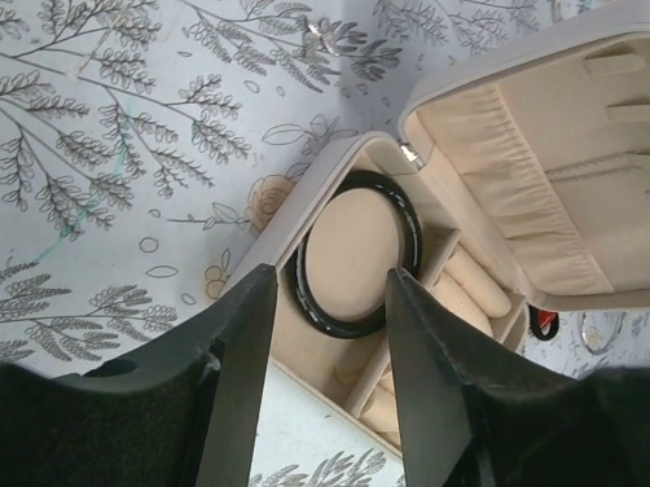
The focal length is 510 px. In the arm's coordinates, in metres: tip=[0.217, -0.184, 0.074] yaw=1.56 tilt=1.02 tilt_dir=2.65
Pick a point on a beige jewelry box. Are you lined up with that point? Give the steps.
Beige jewelry box: at (562, 156)
Where the gripper would land if it went straight down: (228, 259)
Error right in the picture ≈ 0.114 m
Error up in the picture ≈ 0.043 m
Picture right, in the arm's axes = (cos(yaw), sin(yaw)) = (cos(1.56), sin(1.56)) = (0.011, 1.000)
Picture up, in the arm's axes = (-sin(yaw), cos(yaw)) = (-1.000, 0.011)
Move = error right × picture right + error up × picture up = 0.114 × (0.011, 1.000) + 0.043 × (-1.000, 0.011) = (-0.042, 0.114) m
Goal = tip + move = (0.217, -0.184) + (-0.042, 0.114) = (0.175, -0.070) m
Length of the move = √((-0.042)² + 0.114²) = 0.121 m
Lined up (within 0.02 m)? 0.121 ≥ 0.02, so no
